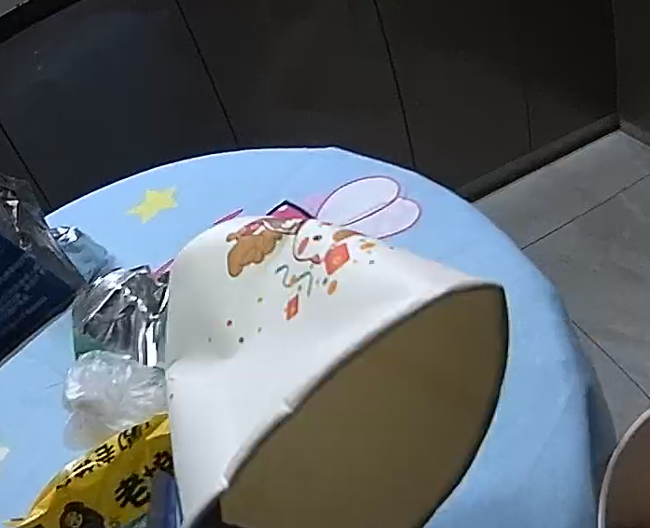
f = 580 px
<question>What's the distance from my viewpoint to the point at (361, 412)? Round it.</question>
<answer>~0.14m.</answer>
<question>What is the depth value of the point at (29, 115)? Round it.</question>
<answer>~0.81m.</answer>
<question>What is the true 3D distance from the point at (547, 513) to the point at (29, 115)? Round it.</question>
<answer>~0.89m.</answer>
<question>The point at (426, 494) — depth? Round it.</question>
<answer>~0.14m.</answer>
<question>I want to know how far the point at (565, 80) is from the camera. Round it.</question>
<answer>~1.28m.</answer>
